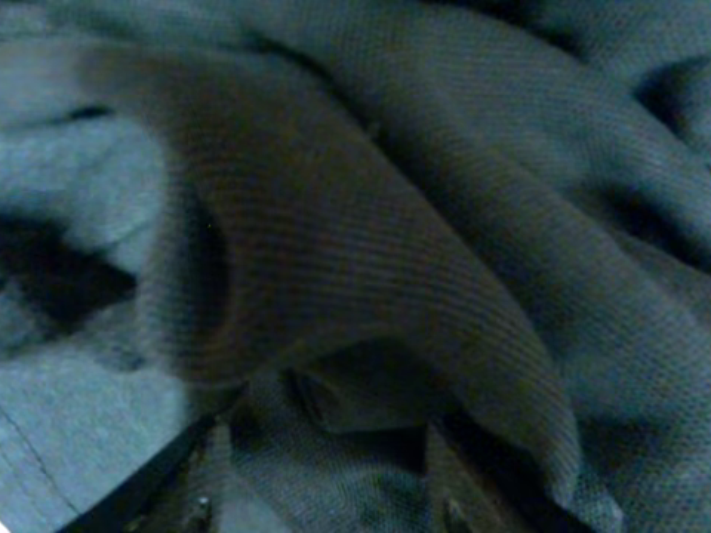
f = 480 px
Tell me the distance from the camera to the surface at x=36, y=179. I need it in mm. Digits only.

87

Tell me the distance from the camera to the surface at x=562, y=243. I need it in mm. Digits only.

76

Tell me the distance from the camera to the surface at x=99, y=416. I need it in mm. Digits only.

111

